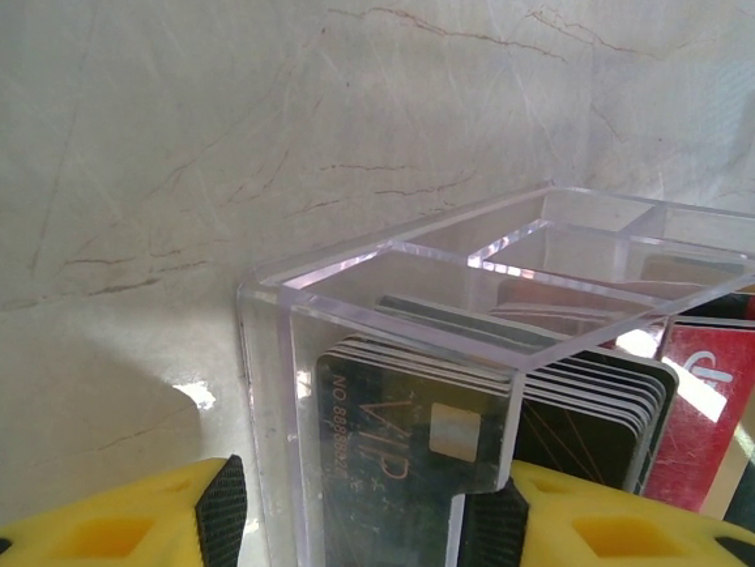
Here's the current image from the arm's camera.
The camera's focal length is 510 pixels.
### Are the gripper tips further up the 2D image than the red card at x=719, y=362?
no

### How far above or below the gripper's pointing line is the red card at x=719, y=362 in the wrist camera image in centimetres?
up: 1.7

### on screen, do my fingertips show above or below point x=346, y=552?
above

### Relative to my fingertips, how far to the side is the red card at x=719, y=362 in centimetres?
right: 6.9

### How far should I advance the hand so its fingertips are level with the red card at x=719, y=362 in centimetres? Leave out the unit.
1.4

